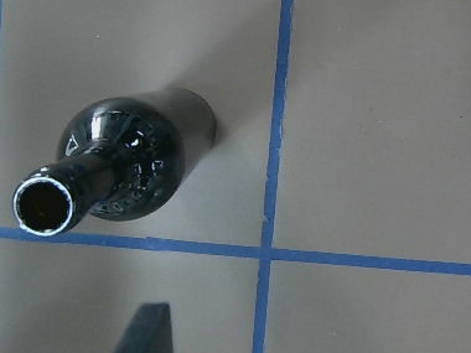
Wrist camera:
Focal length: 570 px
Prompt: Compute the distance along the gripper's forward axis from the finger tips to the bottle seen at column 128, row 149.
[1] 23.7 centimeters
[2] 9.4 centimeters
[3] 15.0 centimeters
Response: [3]

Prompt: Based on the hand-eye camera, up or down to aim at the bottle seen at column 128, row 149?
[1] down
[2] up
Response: [2]

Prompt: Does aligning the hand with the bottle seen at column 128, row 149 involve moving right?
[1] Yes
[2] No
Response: [2]

